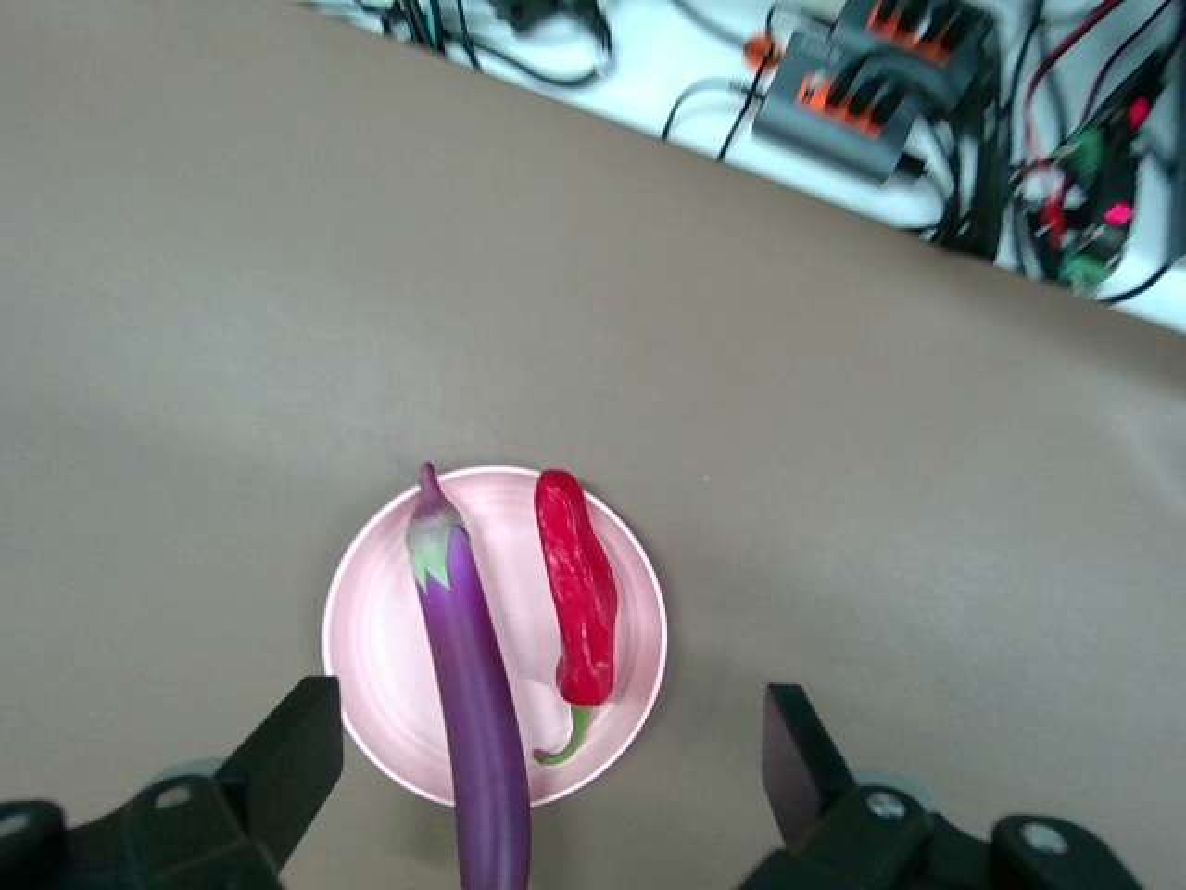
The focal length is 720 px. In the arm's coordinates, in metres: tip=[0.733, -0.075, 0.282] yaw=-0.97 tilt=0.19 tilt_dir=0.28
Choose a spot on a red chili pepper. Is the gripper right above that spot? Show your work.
Red chili pepper: pixel (582, 584)
Spot straight below the gripper: (557, 604)
Gap right in the picture: about 0.015 m
Gap up in the picture: about 0.011 m
Picture right, in the arm's axes = (cos(yaw), sin(yaw)) = (cos(-0.97), sin(-0.97)) = (0.565, -0.825)
Picture up, in the arm's axes = (-sin(yaw), cos(yaw)) = (0.825, 0.565)
Move = gap right * picture right + gap up * picture up = 0.015 * (0.565, -0.825) + 0.011 * (0.825, 0.565) = (0.018, -0.006) m
Goal = tip + move = (0.733, -0.075) + (0.018, -0.006) = (0.751, -0.081) m
Distance to move = sqrt(0.018^2 + (-0.006)^2) = 0.019 m
Lined up (within 0.02 m)? 0.019 < 0.02, so yes
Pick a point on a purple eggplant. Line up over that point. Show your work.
Purple eggplant: pixel (488, 759)
Spot straight below the gripper: (557, 604)
Gap right in the picture: about -0.037 m
Gap up in the picture: about -0.080 m
Picture right, in the arm's axes = (cos(yaw), sin(yaw)) = (cos(-0.97), sin(-0.97)) = (0.565, -0.825)
Picture up, in the arm's axes = (-sin(yaw), cos(yaw)) = (0.825, 0.565)
Move = gap right * picture right + gap up * picture up = -0.037 * (0.565, -0.825) + (-0.080) * (0.825, 0.565) = (-0.087, -0.015) m
Goal = tip + move = (0.733, -0.075) + (-0.087, -0.015) = (0.646, -0.090) m
Distance to move = sqrt((-0.087)^2 + (-0.015)^2) = 0.088 m
Lined up already (within 0.02 m)? 0.088 >= 0.02, so no
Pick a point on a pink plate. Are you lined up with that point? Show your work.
Pink plate: pixel (373, 631)
Spot straight below the gripper: (557, 604)
Gap right in the picture: about -0.110 m
Gap up in the picture: about -0.019 m
Picture right, in the arm's axes = (cos(yaw), sin(yaw)) = (cos(-0.97), sin(-0.97)) = (0.565, -0.825)
Picture up, in the arm's axes = (-sin(yaw), cos(yaw)) = (0.825, 0.565)
Move = gap right * picture right + gap up * picture up = -0.110 * (0.565, -0.825) + (-0.019) * (0.825, 0.565) = (-0.078, 0.080) m
Goal = tip + move = (0.733, -0.075) + (-0.078, 0.080) = (0.655, 0.005) m
Distance to move = sqrt((-0.078)^2 + 0.080^2) = 0.112 m
Lined up (within 0.02 m)? 0.112 >= 0.02, so no
